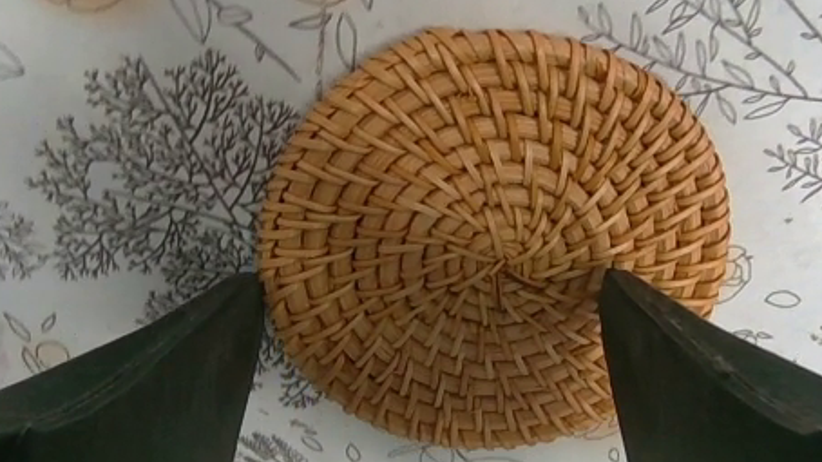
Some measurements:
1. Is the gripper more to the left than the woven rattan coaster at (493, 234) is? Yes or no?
yes
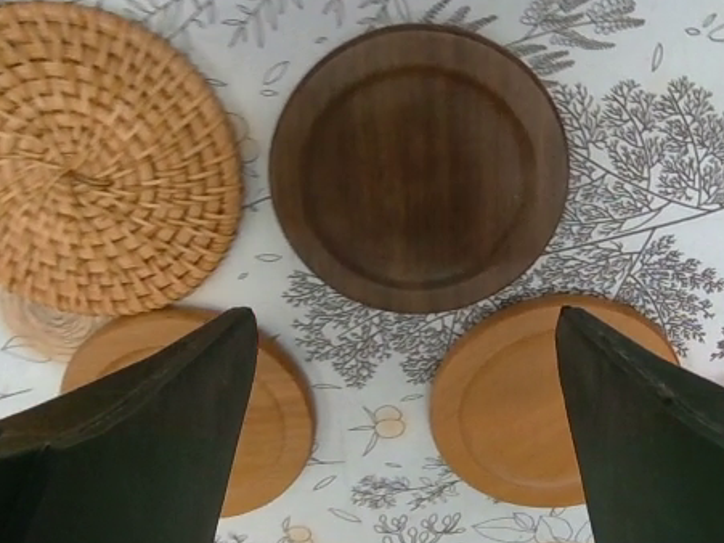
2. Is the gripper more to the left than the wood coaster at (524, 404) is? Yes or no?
yes
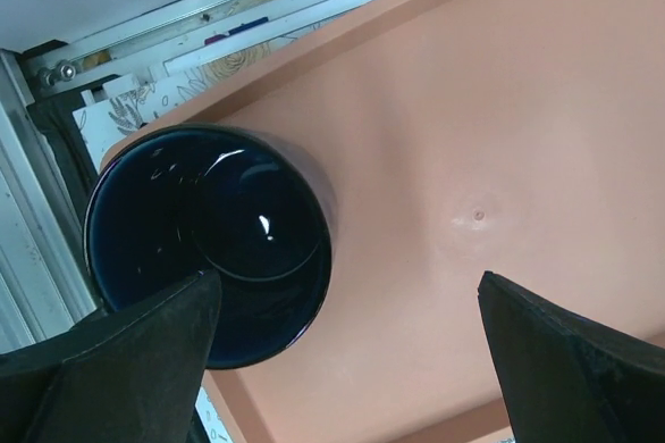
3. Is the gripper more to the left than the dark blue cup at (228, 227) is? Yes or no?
no
